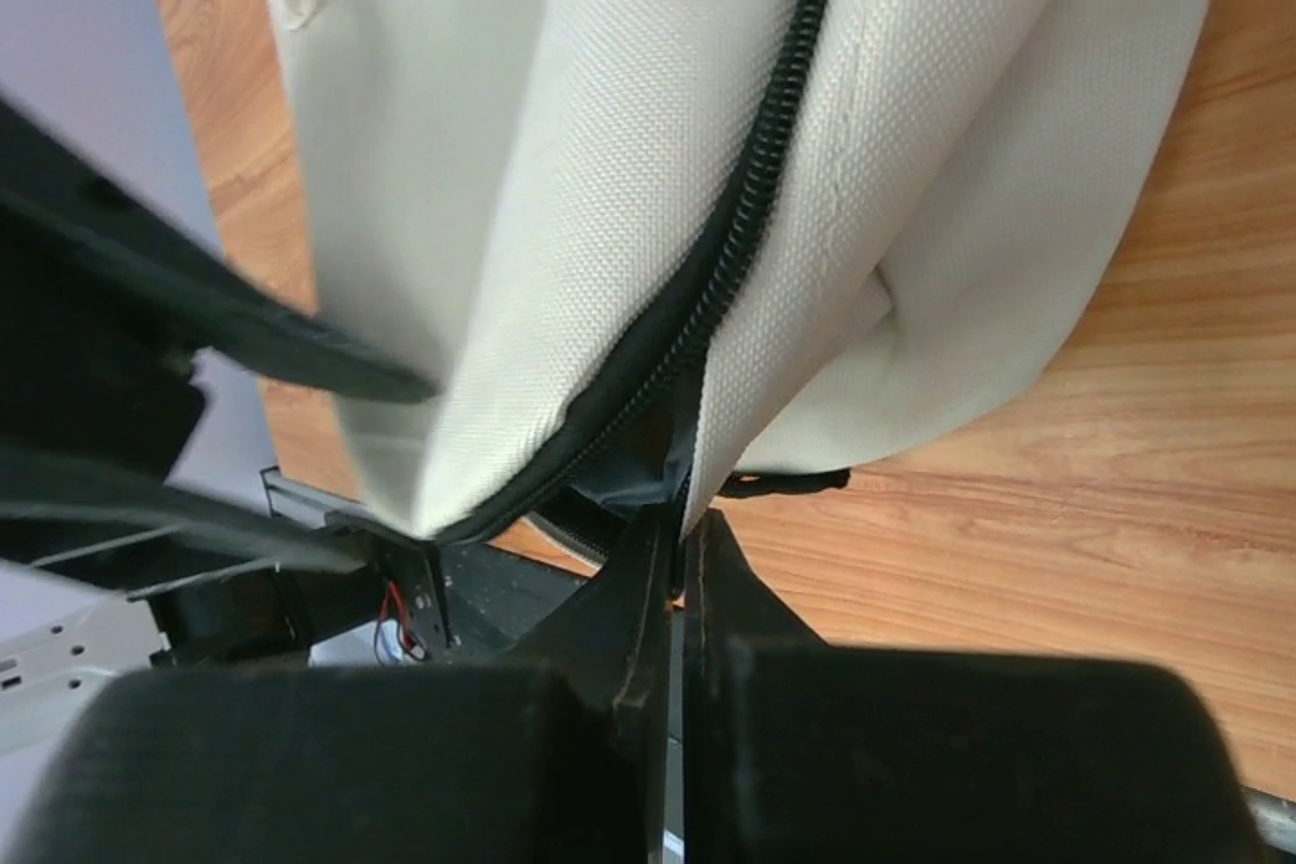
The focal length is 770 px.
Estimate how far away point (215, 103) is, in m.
0.602
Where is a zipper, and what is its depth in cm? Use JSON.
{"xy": [675, 324], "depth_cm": 10.1}
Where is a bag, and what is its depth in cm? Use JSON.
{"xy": [744, 216], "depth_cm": 9.5}
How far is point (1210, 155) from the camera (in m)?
0.148
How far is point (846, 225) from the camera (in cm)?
9.4
